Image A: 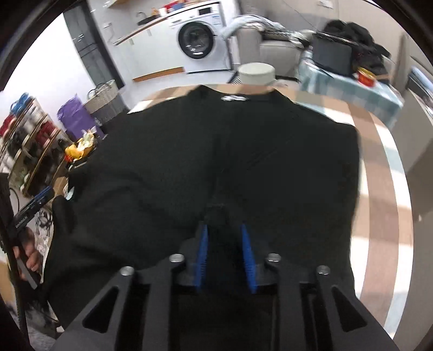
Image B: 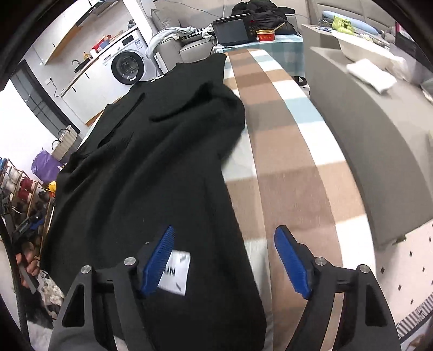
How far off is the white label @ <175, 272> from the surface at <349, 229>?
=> 175 millimetres
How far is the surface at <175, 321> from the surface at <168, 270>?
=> 55 millimetres
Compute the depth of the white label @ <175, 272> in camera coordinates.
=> 141 millimetres
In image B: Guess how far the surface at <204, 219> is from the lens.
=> 164 millimetres
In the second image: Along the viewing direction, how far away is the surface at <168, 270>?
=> 143 millimetres
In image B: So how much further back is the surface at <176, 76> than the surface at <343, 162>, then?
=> 246 millimetres
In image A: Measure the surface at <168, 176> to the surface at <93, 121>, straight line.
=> 1642 millimetres
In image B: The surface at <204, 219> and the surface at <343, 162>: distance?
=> 172 millimetres
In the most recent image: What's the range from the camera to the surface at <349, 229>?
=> 122 millimetres
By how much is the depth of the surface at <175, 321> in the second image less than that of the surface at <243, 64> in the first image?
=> 1211 millimetres
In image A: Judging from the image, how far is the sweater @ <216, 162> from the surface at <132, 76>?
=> 3276 millimetres
